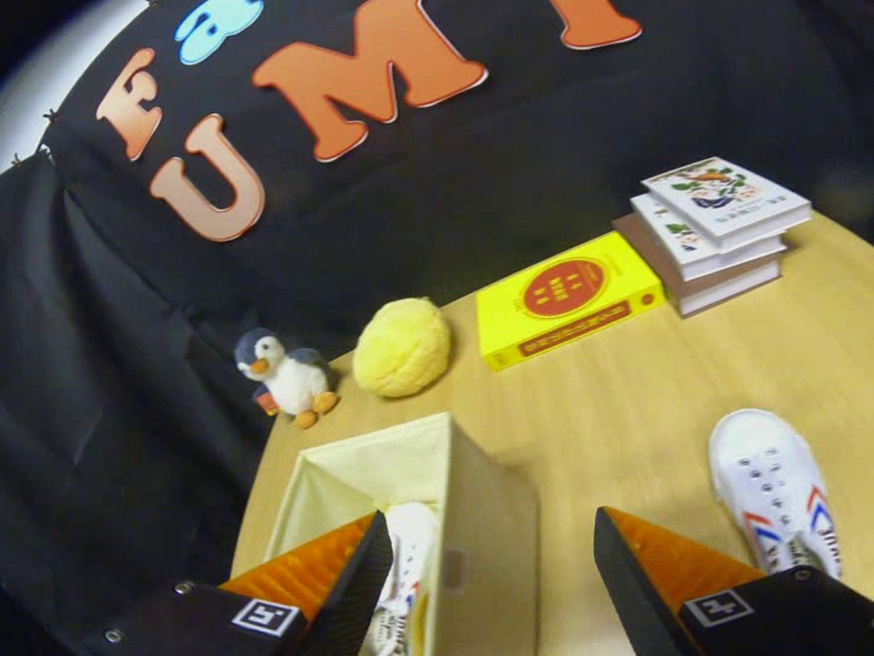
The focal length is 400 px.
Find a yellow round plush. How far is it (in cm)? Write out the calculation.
Position in the image: (403, 348)
Endpoints: (355, 348), (452, 348)
Size in pixels = 452 - 355 = 97 px
Actual size: about 14.7 cm
Depth = focal length * actual size / size in pixels = 400 * 14.7 / 97 = 60.6 cm
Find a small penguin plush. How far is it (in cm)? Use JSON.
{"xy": [287, 376], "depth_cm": 68.0}
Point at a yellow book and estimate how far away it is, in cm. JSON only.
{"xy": [564, 296], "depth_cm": 55.5}
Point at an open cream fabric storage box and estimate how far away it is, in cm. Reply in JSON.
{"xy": [474, 547], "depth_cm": 24.4}
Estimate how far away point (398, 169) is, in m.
0.667
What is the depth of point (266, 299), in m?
0.909
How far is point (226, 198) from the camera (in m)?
0.686
